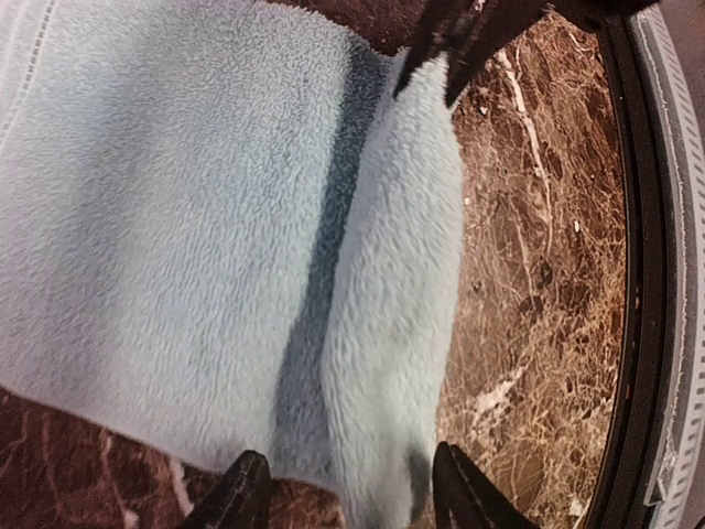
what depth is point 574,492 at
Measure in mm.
142
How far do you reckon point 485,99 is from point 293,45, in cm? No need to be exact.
9
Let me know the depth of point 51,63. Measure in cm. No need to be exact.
11
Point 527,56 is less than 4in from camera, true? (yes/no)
No
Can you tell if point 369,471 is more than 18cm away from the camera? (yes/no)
No
